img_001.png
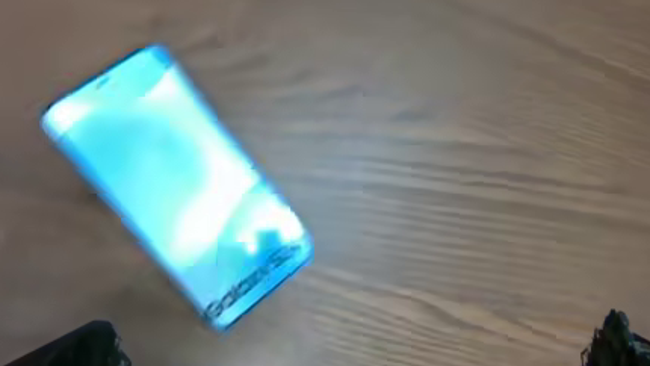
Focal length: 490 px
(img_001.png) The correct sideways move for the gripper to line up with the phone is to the left.
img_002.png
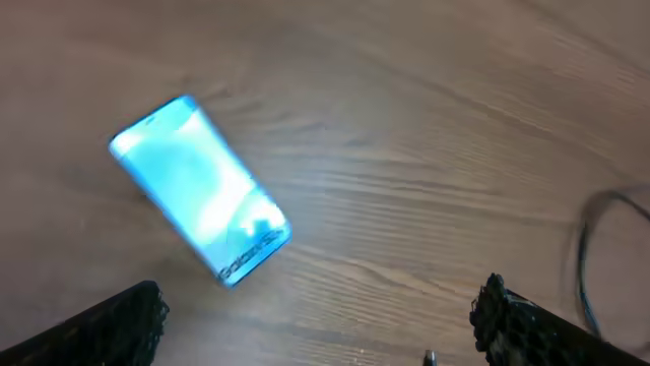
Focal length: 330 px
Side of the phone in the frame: left.
